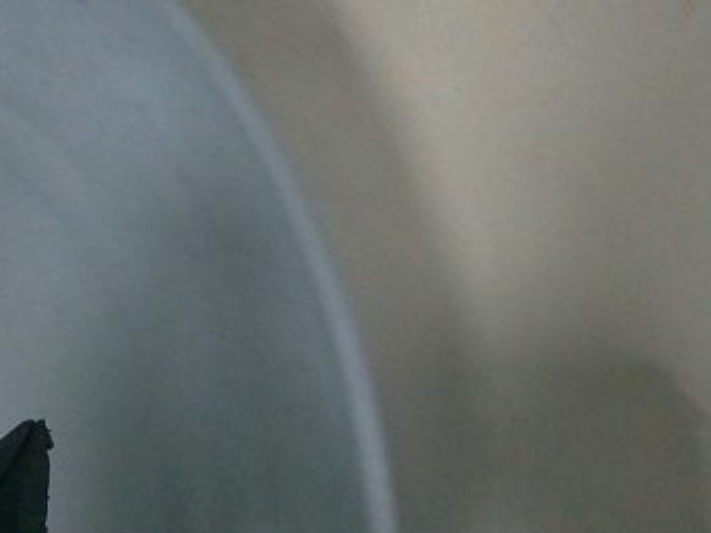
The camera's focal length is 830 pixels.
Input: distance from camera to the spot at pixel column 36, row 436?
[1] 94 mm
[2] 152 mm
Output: 1
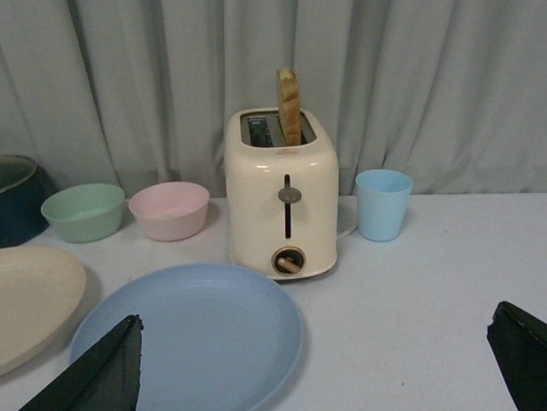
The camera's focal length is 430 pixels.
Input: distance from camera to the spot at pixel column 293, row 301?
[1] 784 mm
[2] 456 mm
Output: 2
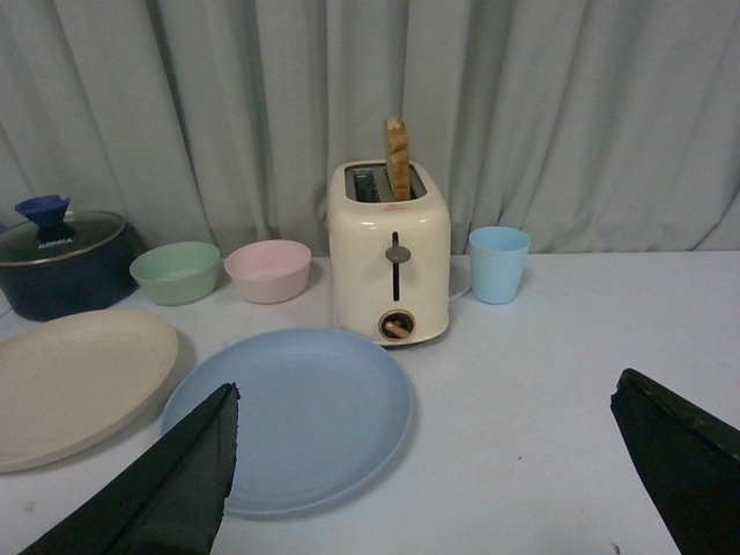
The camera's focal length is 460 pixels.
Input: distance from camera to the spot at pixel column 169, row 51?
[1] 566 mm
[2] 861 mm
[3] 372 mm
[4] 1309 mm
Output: 1
